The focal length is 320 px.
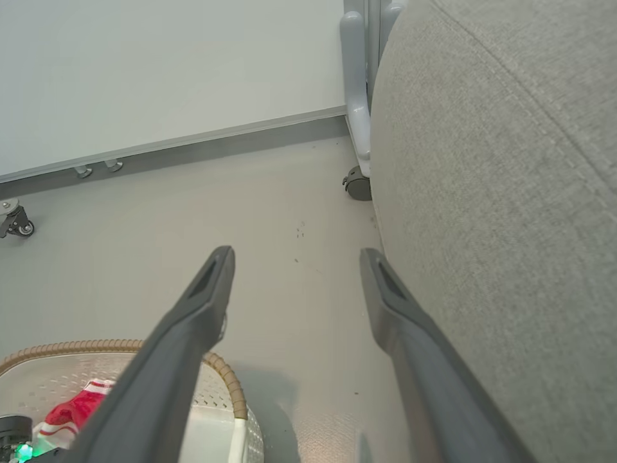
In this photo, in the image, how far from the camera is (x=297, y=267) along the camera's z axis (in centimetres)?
49.0

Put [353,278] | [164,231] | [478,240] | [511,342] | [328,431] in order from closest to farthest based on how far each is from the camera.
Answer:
1. [511,342]
2. [478,240]
3. [328,431]
4. [353,278]
5. [164,231]

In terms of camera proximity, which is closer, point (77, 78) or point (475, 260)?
point (475, 260)

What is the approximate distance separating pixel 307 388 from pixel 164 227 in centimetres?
40.2

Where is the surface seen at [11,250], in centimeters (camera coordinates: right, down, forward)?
(-65.0, 4.2, 62.8)

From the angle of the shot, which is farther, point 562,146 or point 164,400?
point 562,146

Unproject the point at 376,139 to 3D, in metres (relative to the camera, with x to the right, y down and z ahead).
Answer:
(0.070, -0.094, 0.330)

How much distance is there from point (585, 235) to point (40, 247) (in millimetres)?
831

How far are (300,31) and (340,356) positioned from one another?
51.0cm

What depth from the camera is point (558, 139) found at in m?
0.125

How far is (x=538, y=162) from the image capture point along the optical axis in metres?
0.128

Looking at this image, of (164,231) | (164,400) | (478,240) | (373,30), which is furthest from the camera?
(164,231)

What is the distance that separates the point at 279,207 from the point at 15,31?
0.540 meters

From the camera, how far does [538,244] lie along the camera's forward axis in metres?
0.119

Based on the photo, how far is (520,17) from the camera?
170mm

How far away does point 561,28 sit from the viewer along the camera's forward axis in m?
0.150

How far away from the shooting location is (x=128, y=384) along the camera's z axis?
0.197ft

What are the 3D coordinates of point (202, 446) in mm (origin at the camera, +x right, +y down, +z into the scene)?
(-120, 244, 346)

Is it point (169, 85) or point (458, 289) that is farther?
point (169, 85)

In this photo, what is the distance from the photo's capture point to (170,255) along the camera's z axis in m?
0.545

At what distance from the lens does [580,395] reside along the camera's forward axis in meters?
0.097

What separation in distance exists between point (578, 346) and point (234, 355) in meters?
0.389

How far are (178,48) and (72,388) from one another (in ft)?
1.746
